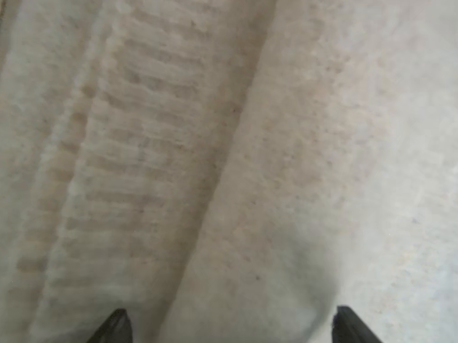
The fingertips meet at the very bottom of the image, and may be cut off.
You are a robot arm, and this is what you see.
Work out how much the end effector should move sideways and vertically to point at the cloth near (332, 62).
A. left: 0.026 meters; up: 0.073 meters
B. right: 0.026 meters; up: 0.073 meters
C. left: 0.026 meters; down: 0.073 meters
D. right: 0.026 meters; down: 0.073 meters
B
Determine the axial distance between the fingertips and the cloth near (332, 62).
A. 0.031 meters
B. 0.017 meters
B
